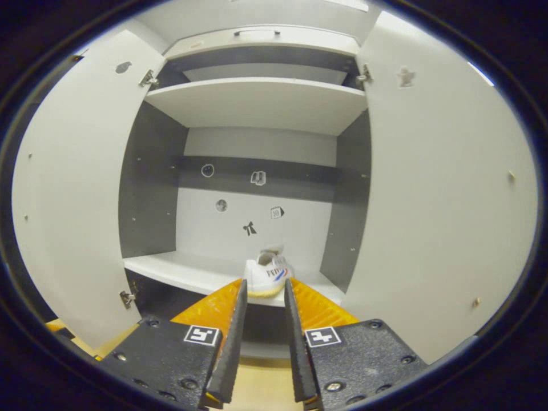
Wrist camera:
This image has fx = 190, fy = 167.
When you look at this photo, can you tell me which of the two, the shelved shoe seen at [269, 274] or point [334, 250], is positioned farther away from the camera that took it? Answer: I'd go with point [334, 250].
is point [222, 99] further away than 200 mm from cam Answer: Yep
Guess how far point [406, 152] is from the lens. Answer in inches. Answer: 7.0 in.
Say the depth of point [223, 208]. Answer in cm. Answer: I'd estimate 54.5 cm.
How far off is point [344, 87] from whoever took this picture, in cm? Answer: It's 26.8 cm away.
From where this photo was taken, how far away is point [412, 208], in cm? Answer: About 16.7 cm from the camera.
